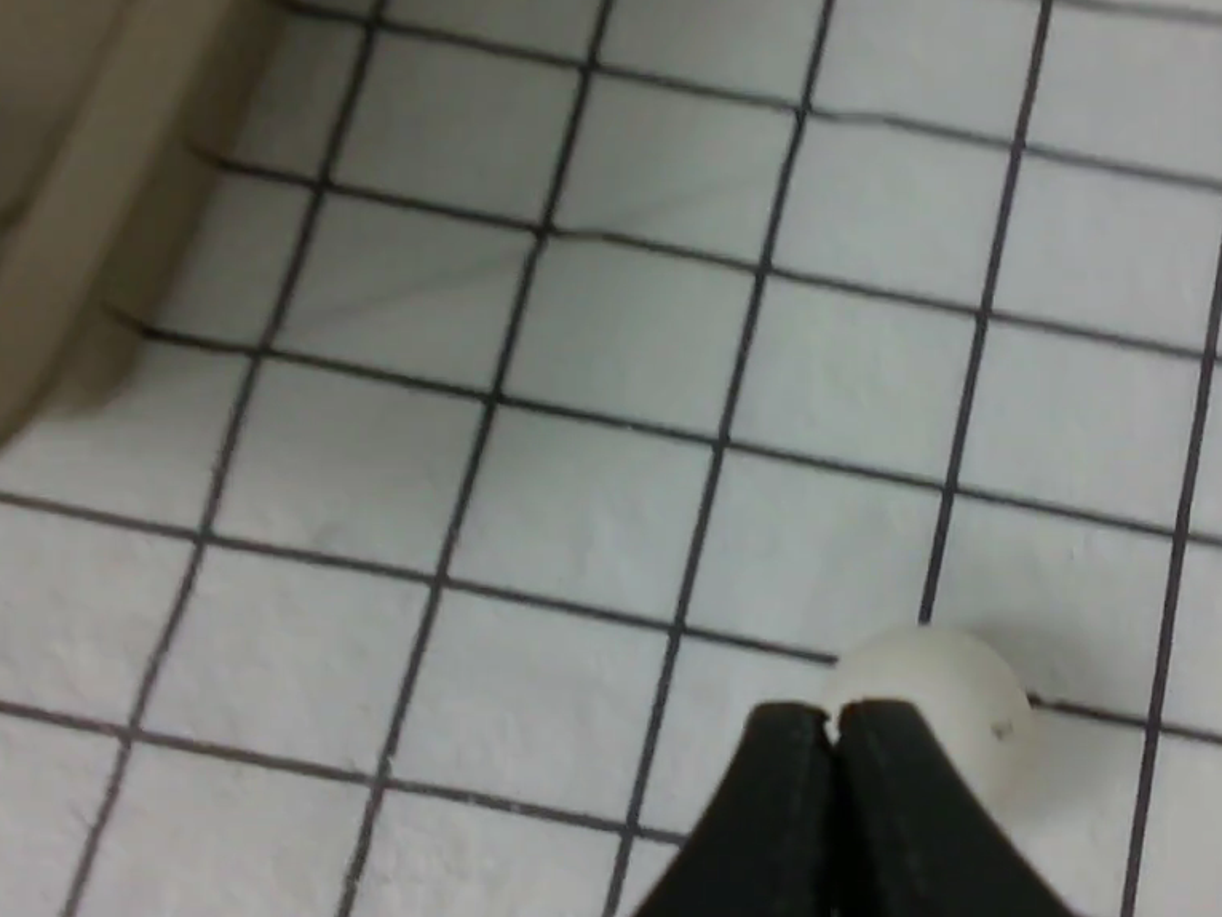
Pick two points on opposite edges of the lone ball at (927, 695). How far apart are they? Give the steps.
True size ≈ 3.4 cm
Edge pixels: (846, 654), (1028, 747)
Apparent size = √((1028 - 846)² + (747 - 654)²) = 204 px
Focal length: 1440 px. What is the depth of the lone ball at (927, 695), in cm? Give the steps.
Depth = focal length × true size / apparent size = 1440 × 3.4 / 204 = 24.0 cm
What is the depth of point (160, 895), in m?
0.238
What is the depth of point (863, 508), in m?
0.242
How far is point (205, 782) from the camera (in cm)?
23.8
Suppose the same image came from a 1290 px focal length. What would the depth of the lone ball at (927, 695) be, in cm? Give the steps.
Depth = focal length × true size / apparent size = 1290 × 3.4 / 204 = 21.5 cm
